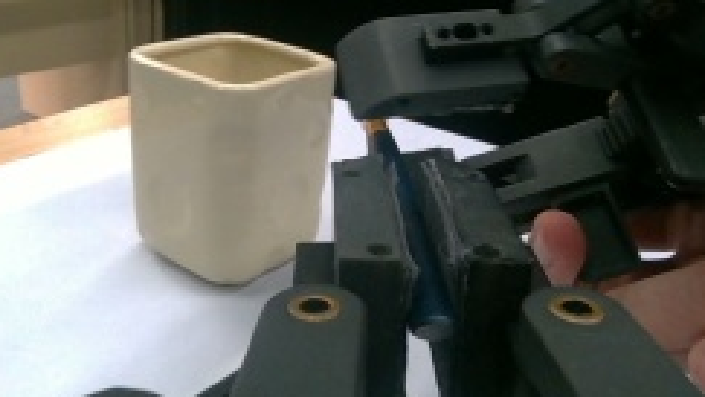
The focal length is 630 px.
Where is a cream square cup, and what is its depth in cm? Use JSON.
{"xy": [227, 155], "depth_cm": 28.2}
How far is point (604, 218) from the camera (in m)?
0.18
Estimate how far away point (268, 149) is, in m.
0.29
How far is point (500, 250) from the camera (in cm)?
8.1
